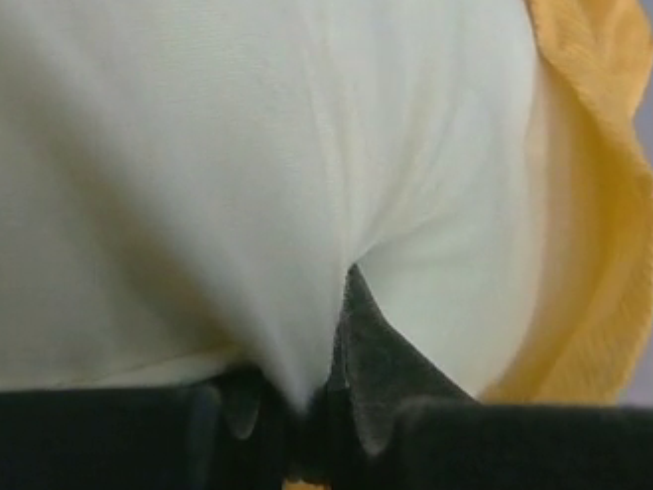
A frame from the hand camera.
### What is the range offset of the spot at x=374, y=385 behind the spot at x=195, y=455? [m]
0.048

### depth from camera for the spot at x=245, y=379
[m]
0.086

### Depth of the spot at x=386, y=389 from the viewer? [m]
0.085

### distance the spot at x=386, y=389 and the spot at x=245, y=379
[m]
0.015

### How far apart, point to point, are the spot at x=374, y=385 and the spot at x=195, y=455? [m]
0.050

